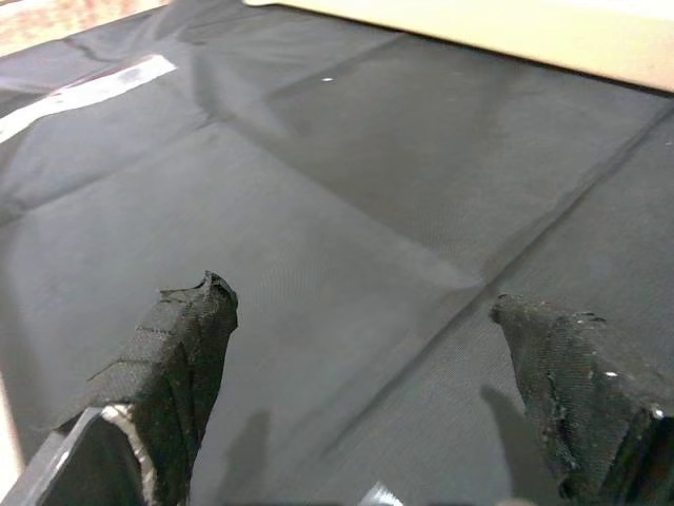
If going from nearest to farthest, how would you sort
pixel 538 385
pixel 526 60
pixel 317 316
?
pixel 538 385, pixel 317 316, pixel 526 60

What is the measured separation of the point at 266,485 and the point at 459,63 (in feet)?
1.057

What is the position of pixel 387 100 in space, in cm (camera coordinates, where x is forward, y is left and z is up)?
(31.6, -3.4, 11.2)

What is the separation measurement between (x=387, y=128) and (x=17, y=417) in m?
0.255

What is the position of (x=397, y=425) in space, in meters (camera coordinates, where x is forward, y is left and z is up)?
(0.161, -0.022, -0.066)

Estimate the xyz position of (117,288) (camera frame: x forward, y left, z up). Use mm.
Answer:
(223, 116, -19)

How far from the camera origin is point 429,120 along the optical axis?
0.963ft

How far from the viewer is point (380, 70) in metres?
0.348

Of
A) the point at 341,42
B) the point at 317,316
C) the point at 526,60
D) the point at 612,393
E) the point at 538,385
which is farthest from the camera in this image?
the point at 341,42

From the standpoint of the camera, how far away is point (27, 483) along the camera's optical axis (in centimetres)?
5.1

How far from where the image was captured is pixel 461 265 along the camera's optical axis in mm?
208

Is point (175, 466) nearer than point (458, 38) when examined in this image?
Yes

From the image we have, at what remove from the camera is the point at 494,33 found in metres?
0.320

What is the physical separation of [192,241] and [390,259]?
4.36 inches

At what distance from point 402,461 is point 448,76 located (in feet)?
0.923

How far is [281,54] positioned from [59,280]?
268 mm

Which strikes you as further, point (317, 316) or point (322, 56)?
point (322, 56)

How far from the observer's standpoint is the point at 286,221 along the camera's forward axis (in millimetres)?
242

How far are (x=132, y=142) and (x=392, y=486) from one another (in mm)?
287

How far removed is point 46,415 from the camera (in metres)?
0.181

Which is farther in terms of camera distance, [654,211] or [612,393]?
[654,211]

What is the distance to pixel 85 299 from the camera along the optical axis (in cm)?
22.0

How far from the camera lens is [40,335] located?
20.8cm
